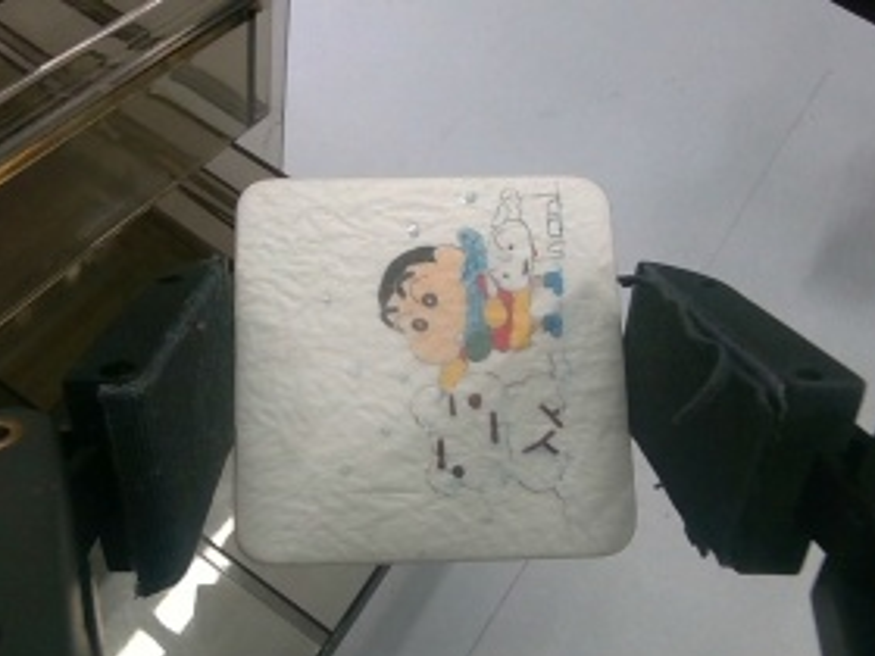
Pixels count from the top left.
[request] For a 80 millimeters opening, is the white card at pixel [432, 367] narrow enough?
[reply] Yes.
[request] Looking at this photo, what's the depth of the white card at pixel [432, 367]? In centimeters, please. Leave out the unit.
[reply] 10.8
